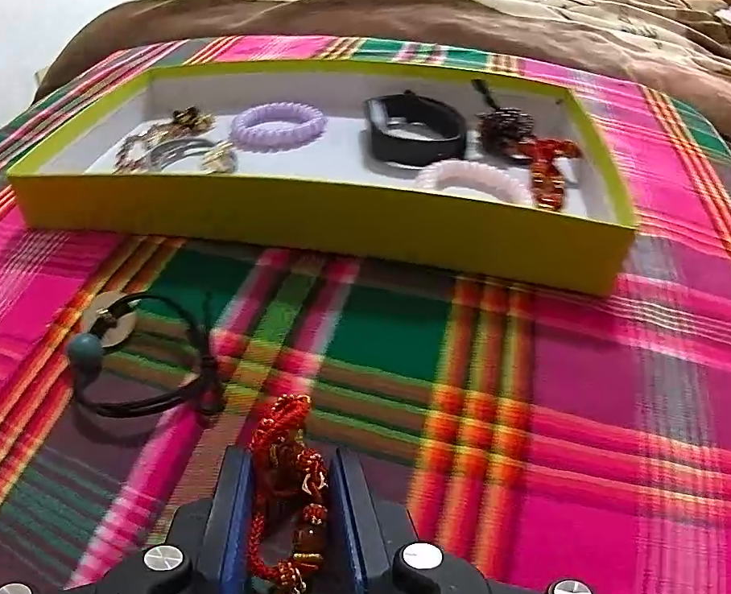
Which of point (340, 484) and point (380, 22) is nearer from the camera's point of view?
point (340, 484)

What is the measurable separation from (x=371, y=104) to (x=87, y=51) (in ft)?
2.585

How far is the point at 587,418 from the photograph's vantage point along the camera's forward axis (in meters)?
0.141

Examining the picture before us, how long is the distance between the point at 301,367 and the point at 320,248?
2.17 inches

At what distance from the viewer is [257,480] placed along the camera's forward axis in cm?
11.5

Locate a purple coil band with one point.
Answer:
[278, 125]

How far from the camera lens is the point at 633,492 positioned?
12.2 centimetres

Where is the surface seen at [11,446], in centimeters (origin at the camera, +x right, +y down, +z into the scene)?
(-11.2, 4.7, 12.4)

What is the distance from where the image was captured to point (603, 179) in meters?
0.201

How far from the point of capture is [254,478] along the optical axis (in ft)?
0.366

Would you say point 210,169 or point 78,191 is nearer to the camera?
point 78,191

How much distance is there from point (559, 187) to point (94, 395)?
20.9cm

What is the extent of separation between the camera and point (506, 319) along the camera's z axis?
0.554ft

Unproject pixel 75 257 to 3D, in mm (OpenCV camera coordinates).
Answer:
(-128, -20, 194)

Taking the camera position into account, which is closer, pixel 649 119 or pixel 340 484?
pixel 340 484

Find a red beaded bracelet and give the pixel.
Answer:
(282, 467)

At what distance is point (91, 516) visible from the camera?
0.365 feet

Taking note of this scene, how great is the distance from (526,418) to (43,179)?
0.218 metres

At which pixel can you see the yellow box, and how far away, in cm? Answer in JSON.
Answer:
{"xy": [315, 217], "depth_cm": 18.0}

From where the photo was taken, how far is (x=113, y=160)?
0.855 feet
